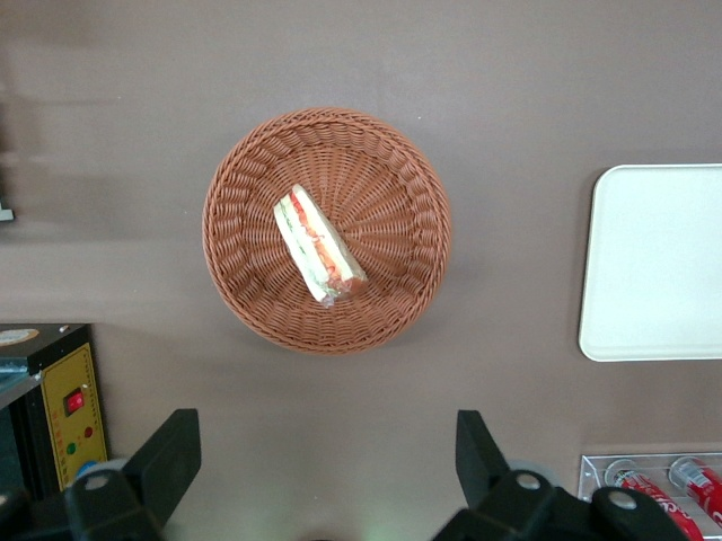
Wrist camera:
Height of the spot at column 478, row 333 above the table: 0.0 centimeters
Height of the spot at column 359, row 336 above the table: 4.4 centimeters
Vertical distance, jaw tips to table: 42.0 centimeters
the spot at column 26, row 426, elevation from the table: 13.8 centimeters
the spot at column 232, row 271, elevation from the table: 3.5 centimeters
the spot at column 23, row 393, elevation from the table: 13.9 centimeters
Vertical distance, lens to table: 56.8 centimeters
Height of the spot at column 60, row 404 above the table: 9.2 centimeters
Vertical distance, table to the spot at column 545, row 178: 0.0 centimeters
